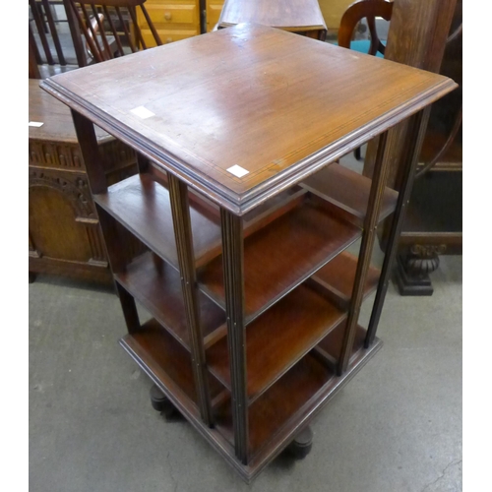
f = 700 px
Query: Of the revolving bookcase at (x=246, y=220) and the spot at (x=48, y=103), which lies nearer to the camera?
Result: revolving bookcase at (x=246, y=220)
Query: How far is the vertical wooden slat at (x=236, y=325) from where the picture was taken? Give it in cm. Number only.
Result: 128.6
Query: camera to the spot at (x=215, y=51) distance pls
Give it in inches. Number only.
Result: 58.2
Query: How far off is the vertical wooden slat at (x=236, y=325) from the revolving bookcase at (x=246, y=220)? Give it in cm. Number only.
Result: 26.5
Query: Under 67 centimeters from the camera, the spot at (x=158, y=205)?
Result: No
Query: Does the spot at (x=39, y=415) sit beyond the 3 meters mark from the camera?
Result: No
